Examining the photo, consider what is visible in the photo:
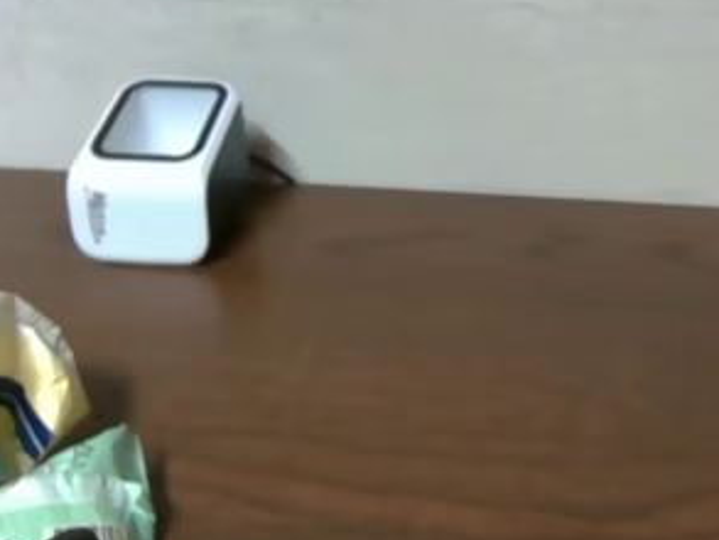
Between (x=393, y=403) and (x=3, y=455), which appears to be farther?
(x=393, y=403)

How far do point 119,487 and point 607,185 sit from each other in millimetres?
403

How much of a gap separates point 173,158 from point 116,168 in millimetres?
33

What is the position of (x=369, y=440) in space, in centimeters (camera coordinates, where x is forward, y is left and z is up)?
(36.4, -0.6, -7.8)

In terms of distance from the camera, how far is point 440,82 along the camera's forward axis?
0.573m

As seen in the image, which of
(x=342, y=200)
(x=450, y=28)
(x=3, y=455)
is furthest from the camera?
(x=342, y=200)

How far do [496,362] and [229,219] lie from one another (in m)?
0.233

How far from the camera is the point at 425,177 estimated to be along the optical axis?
0.611 metres

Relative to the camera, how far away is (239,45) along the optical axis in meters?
0.599

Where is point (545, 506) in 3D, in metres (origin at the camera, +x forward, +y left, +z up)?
(0.317, -0.077, -0.098)

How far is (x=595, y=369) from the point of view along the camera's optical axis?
1.302ft

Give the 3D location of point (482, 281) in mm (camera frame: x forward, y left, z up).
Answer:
(486, -76, -7)

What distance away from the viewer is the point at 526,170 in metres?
0.587

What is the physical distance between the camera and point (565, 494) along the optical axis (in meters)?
0.323

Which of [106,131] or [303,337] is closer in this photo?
[303,337]

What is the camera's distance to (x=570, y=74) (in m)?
0.546

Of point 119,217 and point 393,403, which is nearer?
point 393,403

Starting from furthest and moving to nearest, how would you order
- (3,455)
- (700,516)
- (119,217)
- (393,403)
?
(119,217)
(393,403)
(3,455)
(700,516)

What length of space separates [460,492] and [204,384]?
0.489 ft

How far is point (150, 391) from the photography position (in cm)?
41.3

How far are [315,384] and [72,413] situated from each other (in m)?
0.110

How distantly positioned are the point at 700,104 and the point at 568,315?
205 mm

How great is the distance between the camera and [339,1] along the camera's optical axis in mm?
565
